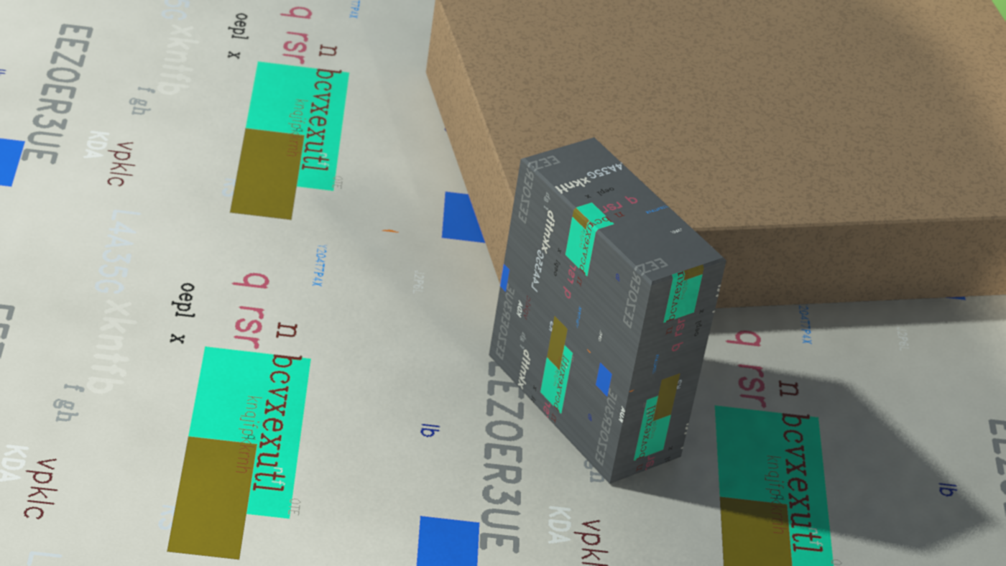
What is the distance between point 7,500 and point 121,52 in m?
0.244

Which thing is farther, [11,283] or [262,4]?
[262,4]

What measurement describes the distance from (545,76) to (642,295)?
0.578 ft

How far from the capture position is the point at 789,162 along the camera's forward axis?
35.47 inches

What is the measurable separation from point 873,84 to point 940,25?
0.056 metres

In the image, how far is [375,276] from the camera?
879 millimetres

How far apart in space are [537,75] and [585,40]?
1.27 inches

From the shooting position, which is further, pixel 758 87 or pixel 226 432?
pixel 758 87

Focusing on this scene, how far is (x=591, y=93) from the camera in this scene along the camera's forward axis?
919 mm

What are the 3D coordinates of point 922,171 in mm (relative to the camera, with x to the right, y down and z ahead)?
(147, -39, 907)

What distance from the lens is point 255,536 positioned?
77.5 centimetres

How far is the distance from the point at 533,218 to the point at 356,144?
148mm

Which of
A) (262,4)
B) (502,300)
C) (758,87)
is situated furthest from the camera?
(262,4)

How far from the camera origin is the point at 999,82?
959 mm

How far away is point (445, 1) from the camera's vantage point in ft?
3.129

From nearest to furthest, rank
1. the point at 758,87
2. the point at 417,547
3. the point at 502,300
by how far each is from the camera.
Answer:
the point at 417,547, the point at 502,300, the point at 758,87

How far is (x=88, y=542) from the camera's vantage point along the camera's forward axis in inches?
30.08

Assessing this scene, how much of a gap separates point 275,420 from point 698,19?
0.253m

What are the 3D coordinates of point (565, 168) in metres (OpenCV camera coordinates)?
(0.020, -0.036, 0.802)

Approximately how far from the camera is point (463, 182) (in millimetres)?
928

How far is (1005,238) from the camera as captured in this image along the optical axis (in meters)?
0.898

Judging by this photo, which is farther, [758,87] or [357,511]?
[758,87]

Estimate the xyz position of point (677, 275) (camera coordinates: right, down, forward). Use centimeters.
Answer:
(5.2, -0.2, 76.7)
